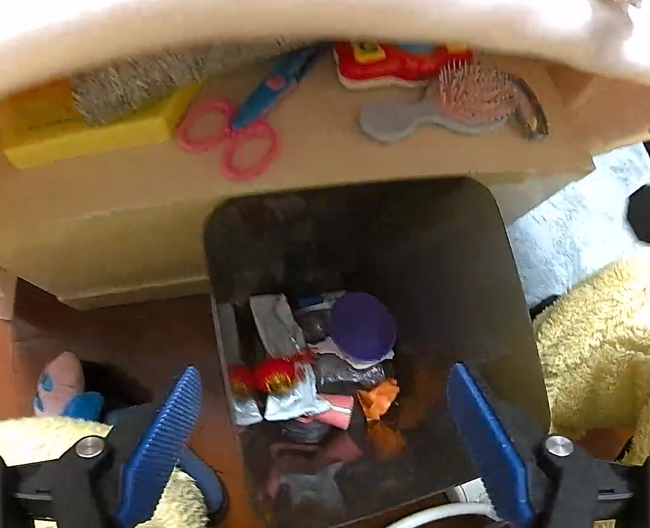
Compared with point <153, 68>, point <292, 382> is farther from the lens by 7.3 inches.
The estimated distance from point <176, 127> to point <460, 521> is 18.5 inches.
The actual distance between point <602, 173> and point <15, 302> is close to 37.9 inches.
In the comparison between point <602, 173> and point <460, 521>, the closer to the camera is point <460, 521>.
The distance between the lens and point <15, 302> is 14.9 inches.
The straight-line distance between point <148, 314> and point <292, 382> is 7.3 inches.
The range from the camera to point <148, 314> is 16.2 inches.
